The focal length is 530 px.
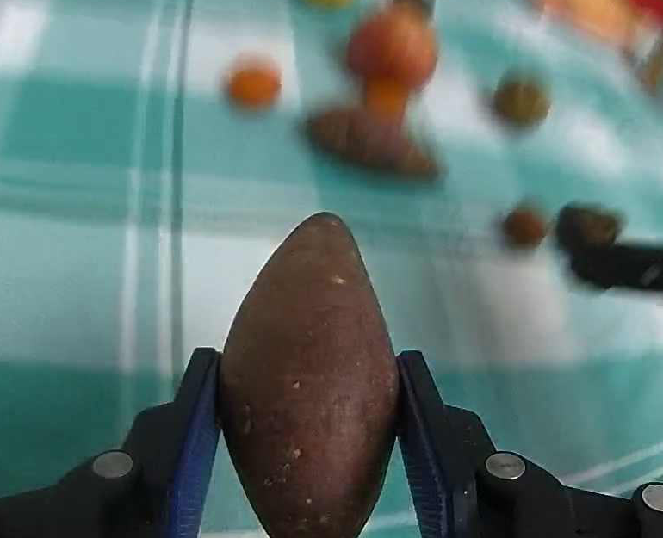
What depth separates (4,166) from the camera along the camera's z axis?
23.6 cm

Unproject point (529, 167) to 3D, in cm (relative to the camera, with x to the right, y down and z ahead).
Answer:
(16.0, -8.0, 40.4)

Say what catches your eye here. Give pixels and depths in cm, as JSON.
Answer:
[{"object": "checked cloth", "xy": [71, 139], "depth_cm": 26.0}]

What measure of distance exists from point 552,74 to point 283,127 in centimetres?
35.5

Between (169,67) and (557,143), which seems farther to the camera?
(557,143)

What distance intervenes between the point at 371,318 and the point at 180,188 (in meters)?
0.188

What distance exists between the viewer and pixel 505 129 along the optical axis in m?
0.417

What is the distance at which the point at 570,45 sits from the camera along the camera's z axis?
590 mm

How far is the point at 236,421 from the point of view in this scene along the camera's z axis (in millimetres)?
101

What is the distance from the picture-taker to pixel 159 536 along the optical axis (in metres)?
0.066

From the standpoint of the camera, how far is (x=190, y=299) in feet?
0.802

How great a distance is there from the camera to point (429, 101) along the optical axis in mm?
394

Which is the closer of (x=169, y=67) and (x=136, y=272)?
(x=136, y=272)

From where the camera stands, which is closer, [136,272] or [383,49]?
[136,272]

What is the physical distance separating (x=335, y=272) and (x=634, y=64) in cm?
74.9

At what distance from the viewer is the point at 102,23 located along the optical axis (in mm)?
311

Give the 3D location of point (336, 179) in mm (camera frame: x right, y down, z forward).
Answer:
(3, -54, 316)

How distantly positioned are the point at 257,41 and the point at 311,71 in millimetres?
46
